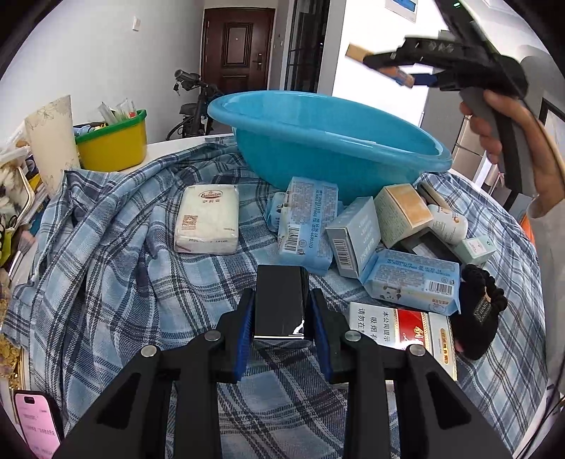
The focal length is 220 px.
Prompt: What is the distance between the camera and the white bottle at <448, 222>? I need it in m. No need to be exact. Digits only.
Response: 0.20

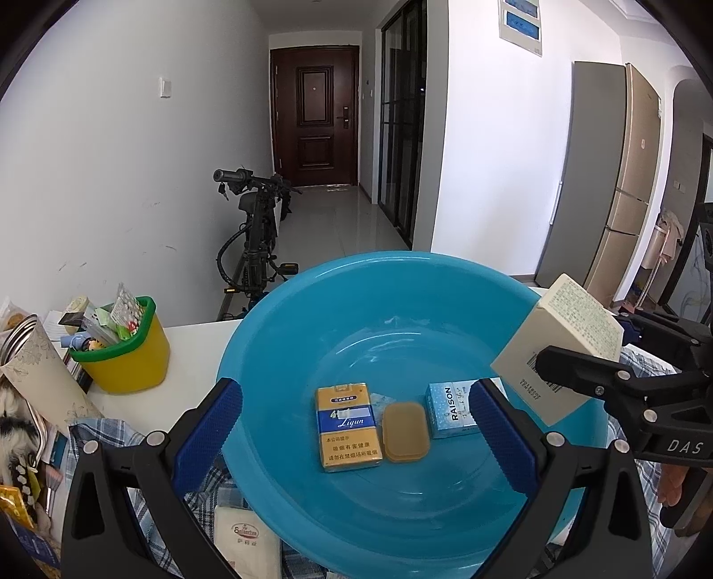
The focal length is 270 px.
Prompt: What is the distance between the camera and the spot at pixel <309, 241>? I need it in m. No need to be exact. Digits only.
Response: 2.37

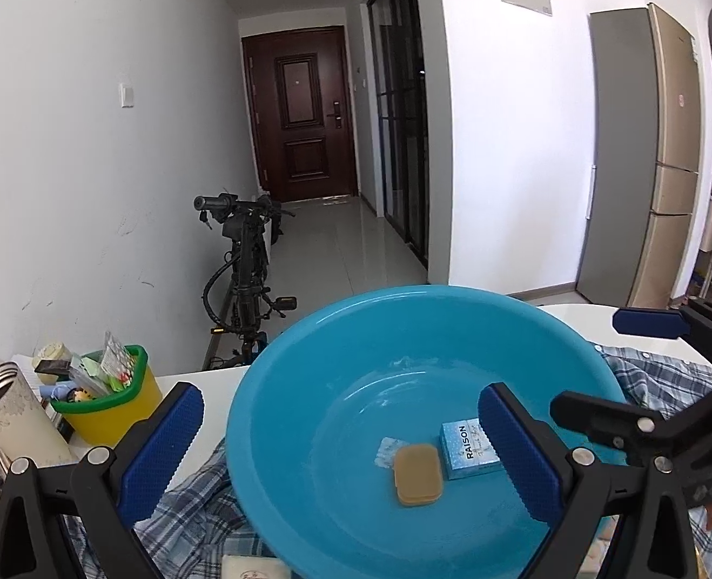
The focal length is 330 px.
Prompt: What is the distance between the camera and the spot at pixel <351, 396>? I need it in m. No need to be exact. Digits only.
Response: 0.37

